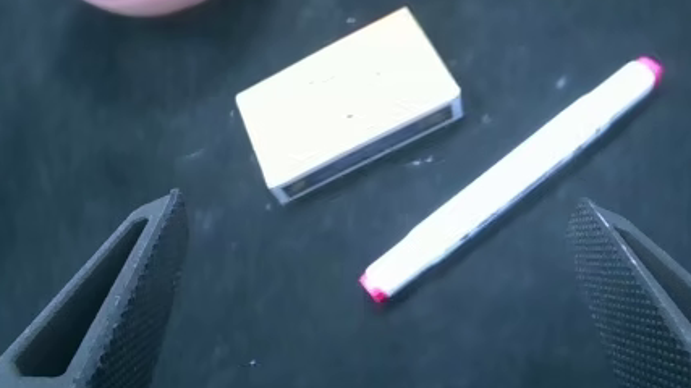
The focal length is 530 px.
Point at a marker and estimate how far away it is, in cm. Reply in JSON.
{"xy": [570, 131], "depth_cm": 21.3}
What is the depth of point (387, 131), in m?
0.23
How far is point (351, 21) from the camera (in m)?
0.28
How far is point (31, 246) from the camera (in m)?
0.29
